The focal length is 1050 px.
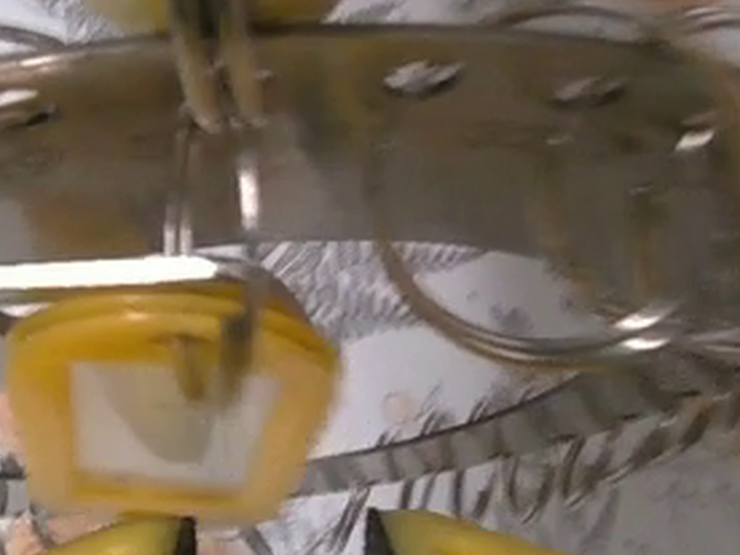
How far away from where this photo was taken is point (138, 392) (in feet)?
0.233

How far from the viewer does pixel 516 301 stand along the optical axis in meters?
0.311

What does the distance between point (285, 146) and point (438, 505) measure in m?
0.231

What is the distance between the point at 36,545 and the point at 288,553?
6.2cm

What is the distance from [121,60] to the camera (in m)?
0.058

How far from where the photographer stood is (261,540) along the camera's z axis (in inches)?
10.66

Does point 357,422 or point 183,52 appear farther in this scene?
point 357,422

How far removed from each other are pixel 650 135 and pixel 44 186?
4.2 cm

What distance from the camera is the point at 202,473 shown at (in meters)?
0.081

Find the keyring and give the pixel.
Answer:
(532,154)

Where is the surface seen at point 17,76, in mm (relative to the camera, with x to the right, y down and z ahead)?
(-21, -12, 60)

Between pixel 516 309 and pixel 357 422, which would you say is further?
pixel 516 309

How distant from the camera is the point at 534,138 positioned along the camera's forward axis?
7.2cm

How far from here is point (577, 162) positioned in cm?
7.5

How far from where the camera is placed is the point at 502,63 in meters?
0.065

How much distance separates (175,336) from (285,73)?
0.018m

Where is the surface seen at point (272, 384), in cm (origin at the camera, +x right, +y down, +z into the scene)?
(-0.7, 0.7, 7.1)

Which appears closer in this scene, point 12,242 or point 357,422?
point 12,242
